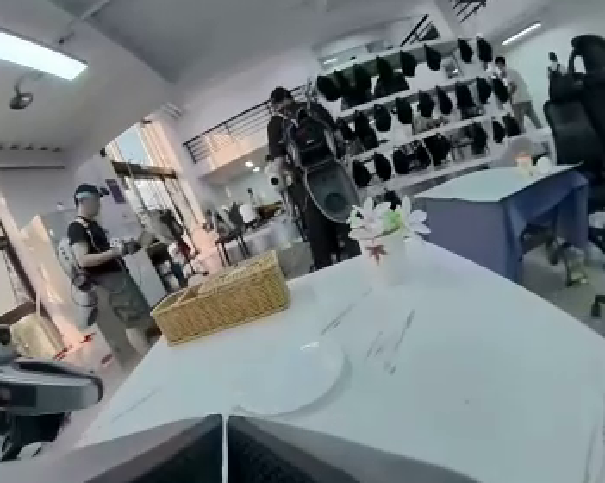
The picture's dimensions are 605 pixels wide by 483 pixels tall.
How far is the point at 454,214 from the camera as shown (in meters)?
1.390

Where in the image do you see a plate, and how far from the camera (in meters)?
(302, 373), 0.315 meters

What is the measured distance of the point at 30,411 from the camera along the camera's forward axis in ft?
0.332

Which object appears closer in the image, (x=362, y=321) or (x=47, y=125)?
(x=362, y=321)

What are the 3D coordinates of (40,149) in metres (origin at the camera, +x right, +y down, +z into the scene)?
(-3.256, -1.433, 2.296)

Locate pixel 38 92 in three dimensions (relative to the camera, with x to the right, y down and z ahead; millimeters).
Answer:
(-2329, -1620, 1569)

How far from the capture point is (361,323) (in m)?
0.391

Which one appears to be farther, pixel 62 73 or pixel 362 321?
pixel 62 73

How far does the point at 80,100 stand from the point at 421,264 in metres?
3.507

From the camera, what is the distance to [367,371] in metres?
0.286

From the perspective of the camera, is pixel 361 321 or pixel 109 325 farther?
pixel 109 325

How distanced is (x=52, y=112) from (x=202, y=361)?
11.116 ft

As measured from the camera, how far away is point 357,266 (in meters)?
0.619

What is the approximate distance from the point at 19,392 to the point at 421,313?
1.546ft

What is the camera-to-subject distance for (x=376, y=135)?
2.609m

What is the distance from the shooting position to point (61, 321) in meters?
1.954

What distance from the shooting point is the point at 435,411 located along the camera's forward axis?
20.7 cm

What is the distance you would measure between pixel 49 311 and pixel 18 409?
3.204m
